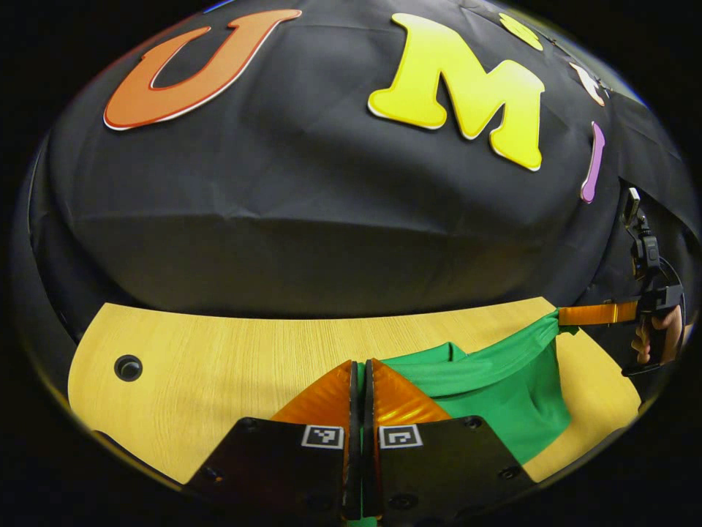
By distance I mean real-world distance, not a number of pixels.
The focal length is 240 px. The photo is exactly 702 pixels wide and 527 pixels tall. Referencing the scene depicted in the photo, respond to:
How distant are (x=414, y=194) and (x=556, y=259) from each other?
486 millimetres

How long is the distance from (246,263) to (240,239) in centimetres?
3.8

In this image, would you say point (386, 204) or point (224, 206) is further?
point (386, 204)

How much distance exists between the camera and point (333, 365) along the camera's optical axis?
0.28 m

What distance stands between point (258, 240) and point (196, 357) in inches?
7.75

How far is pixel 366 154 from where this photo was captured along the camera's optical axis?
0.24 metres

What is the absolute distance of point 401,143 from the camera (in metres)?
0.24

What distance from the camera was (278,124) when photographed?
0.675 feet

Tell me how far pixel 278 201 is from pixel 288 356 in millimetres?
219

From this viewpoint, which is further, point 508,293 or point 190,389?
point 508,293

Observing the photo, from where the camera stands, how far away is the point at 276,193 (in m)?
0.24

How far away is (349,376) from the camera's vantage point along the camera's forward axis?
11.5 cm

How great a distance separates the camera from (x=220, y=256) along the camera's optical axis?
0.27 m

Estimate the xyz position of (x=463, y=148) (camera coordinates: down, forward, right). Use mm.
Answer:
(-183, 259, 153)

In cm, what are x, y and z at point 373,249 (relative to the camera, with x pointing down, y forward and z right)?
(-2.2, 30.9, 3.0)

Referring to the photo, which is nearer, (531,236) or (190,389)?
(190,389)

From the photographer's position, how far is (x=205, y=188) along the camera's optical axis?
21.9cm

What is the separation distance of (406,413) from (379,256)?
0.833ft

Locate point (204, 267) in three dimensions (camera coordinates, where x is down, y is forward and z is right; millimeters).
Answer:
(5, 267, -195)

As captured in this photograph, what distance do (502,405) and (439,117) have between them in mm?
444

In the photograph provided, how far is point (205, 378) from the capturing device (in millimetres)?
211

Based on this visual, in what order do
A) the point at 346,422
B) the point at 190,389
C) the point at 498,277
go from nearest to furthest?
1. the point at 346,422
2. the point at 190,389
3. the point at 498,277

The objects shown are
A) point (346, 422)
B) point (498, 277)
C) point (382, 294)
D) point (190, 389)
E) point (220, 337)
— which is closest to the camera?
point (346, 422)
